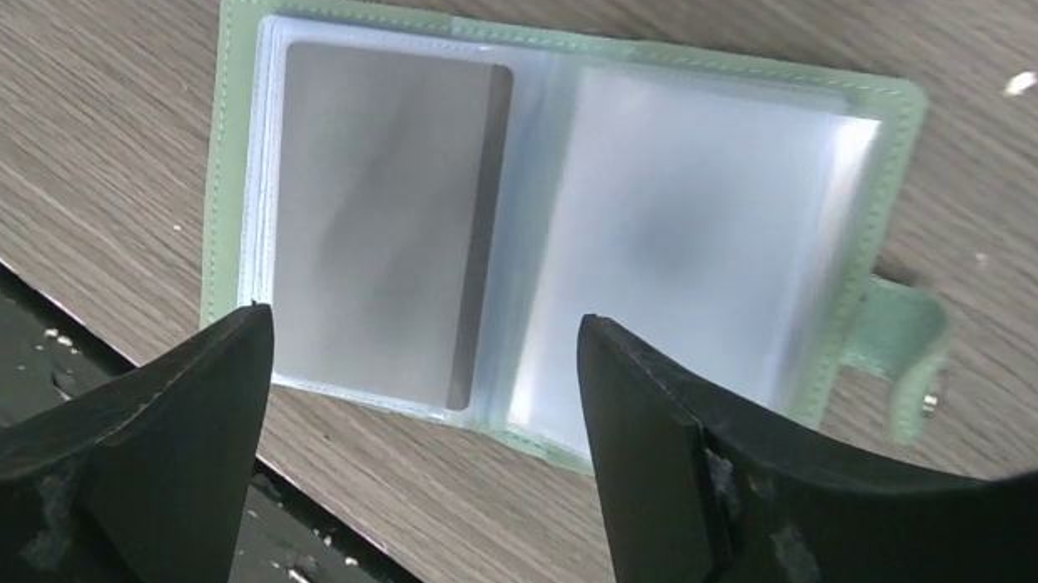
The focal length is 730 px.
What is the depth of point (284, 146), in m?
0.176
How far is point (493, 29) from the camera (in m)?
0.168
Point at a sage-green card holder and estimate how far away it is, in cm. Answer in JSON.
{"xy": [483, 181], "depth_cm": 16.7}
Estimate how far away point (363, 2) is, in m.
0.172
